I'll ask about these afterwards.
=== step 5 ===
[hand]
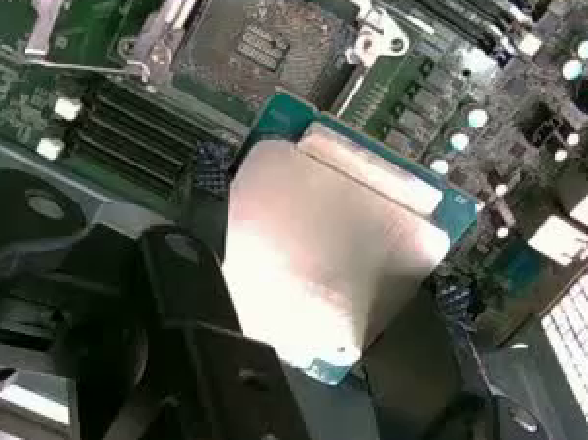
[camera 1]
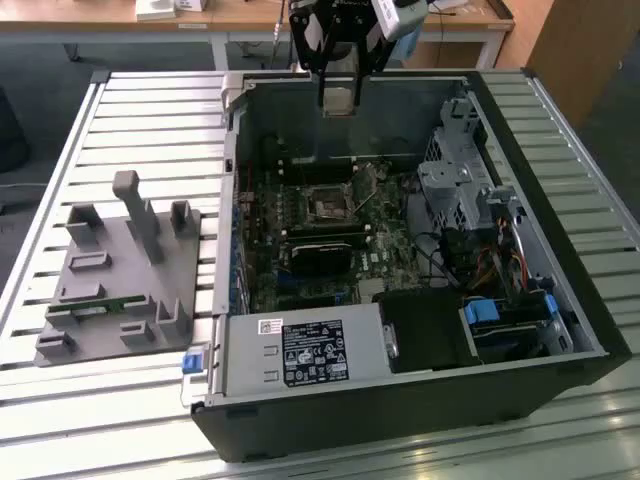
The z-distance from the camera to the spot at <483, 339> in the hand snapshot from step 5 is 36.8 cm.
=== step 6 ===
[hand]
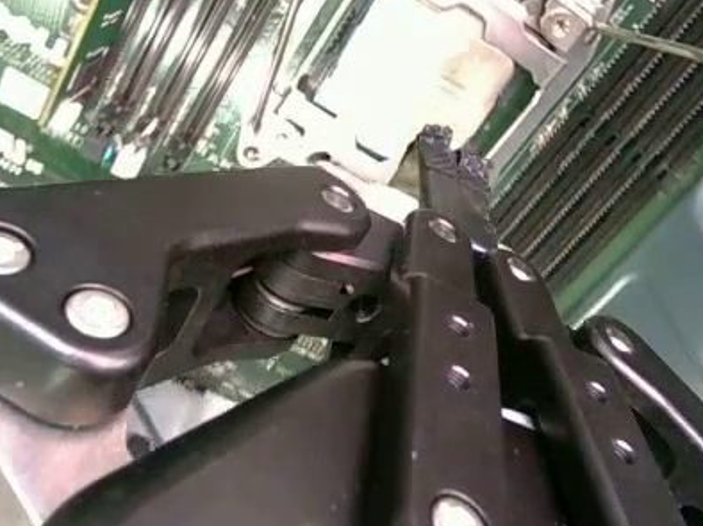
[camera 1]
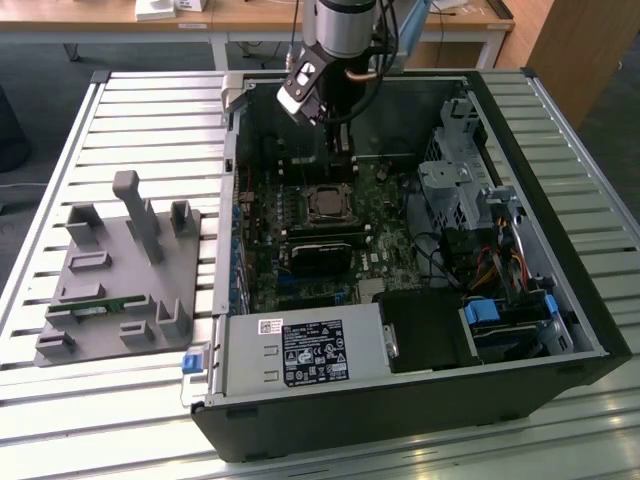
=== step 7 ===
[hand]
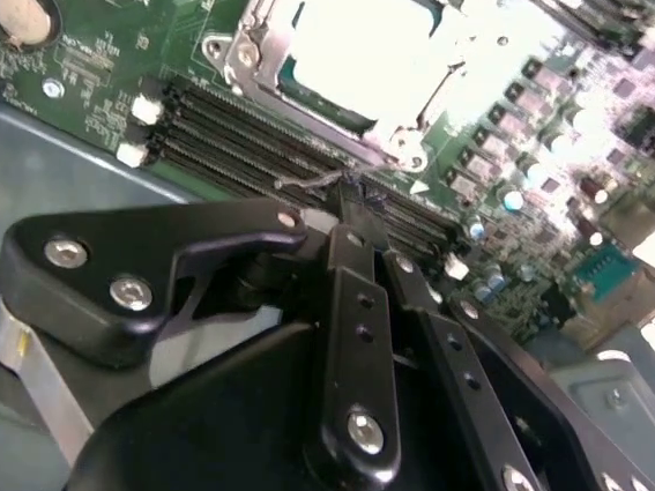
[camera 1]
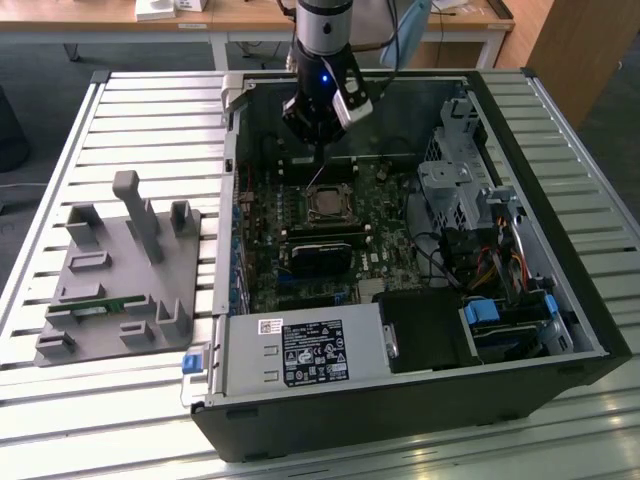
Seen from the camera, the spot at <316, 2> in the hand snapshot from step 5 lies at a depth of 31.5 cm.
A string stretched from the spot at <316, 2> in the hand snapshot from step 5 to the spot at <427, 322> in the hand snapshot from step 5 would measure 20.0 cm.
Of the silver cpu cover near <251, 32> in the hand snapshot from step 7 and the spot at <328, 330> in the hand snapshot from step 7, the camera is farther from the silver cpu cover near <251, 32> in the hand snapshot from step 7.
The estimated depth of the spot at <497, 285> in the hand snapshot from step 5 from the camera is 37.8 cm.
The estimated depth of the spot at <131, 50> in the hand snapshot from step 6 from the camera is 19.7 cm.
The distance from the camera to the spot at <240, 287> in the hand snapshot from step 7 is 10.7 cm.
